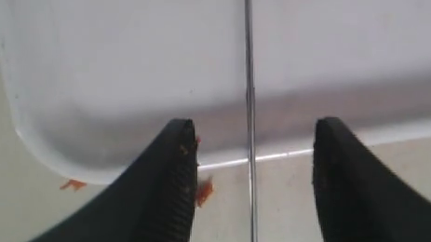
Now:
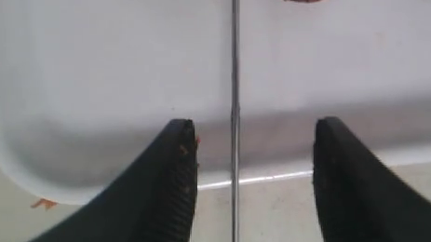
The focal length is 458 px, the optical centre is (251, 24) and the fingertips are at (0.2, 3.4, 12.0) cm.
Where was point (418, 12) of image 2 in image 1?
out of view
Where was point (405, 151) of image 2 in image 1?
[412, 125]
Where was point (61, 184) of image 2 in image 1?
[89, 165]
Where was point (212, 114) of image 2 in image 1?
[228, 96]
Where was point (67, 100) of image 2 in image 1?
[92, 86]
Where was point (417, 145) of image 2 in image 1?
[424, 119]
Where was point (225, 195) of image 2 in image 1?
[242, 173]
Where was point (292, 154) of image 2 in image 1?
[305, 131]
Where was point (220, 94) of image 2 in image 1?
[235, 77]
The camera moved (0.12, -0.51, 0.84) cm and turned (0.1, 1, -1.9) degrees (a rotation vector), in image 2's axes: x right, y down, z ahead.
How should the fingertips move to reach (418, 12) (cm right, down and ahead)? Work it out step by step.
In image 1: out of view, so can't triangulate
Estimated depth ≈ 15.6 cm
Right of the camera = (x - centre x) · depth / focal length = (418 - 251) · 15.6 / 458 = 5.7 cm
Down from the camera = (y - centre y) · depth / focal length = (12 - 24) · 15.6 / 458 = -0.4 cm
From the fingertips = (right, down, depth) - fingertips = (5.7, -0.4, 15.6) - (0.2, 3.4, 12.0) = (5.5, -3.8, 3.6) cm
If I closed now, would that point be between the fingertips? no
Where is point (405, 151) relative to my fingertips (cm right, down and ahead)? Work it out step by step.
In image 1: (412, 125)
Lens distortion: small
Corrected for the turn = (412, 125) rotated by (-0.1, -1, 1.9) degrees = (400, 130)
Parallax in y = 130 - 151 = -21 px
Pixels from centre = 130 - 24 = 106 px
Depth = (focal length · move down - pixels from centre · move ahead) / parallax = (458 · (-0.51) - 106 · 0.84) / (-21) = (-233.58 - 89.04) / (-21) = -322.62 / (-21) = 15.4 cm
Right of the camera = (x - centre x) · depth / focal length = (405 - 251) · 15.4 / 458 = 5.2 cm
Down from the camera = (y - centre y) · depth / focal length = (151 - 24) · 15.4 / 458 = 4.3 cm
From the fingertips = (right, down, depth) - fingertips = (5.2, 4.3, 15.4) - (0.2, 3.4, 12.0) = (5.0, 0.9, 3.4) cm
If I closed now, would that point be between the fingertips? no
